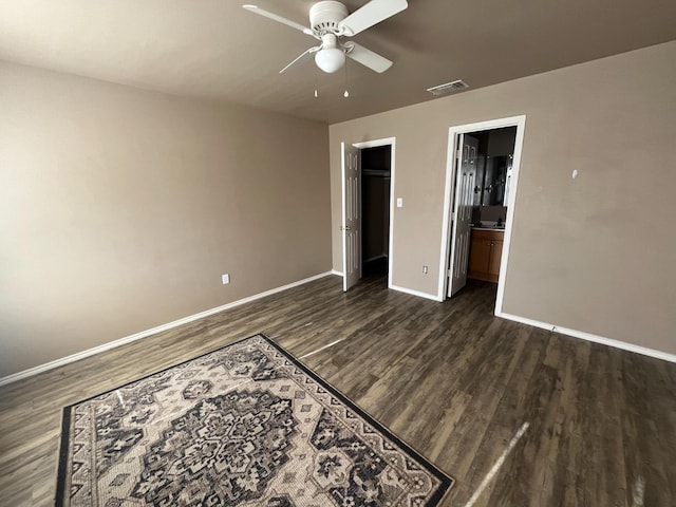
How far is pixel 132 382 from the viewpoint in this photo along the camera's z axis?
2258 millimetres

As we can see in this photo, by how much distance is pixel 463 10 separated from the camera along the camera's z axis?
5.30 feet

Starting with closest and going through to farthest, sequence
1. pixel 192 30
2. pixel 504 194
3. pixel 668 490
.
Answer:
1. pixel 668 490
2. pixel 192 30
3. pixel 504 194

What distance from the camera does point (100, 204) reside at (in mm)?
2584

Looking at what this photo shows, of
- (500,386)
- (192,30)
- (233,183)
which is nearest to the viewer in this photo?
(192,30)

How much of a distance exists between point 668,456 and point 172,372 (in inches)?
135

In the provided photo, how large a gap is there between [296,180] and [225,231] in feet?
4.44

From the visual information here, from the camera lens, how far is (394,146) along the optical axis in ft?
12.5

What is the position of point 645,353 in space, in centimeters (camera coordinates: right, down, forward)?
(280, 91, 246)

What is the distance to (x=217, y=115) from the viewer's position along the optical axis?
3223mm

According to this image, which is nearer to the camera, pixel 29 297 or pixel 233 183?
pixel 29 297

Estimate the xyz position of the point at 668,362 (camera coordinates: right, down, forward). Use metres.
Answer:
(2.88, 0.96, 2.37)

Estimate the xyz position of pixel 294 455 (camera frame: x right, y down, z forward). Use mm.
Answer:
(-258, 1192, 1598)

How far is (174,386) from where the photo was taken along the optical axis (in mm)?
2201

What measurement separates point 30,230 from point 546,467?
4064mm

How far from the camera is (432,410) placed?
192cm

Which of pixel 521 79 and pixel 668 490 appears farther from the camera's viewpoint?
pixel 521 79

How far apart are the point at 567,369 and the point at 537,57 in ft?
8.66

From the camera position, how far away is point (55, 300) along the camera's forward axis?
8.05 feet

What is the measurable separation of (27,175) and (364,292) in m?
3.73

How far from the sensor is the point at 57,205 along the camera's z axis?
7.79 ft

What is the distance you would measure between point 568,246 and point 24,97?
497 cm

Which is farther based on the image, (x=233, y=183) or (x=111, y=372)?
(x=233, y=183)
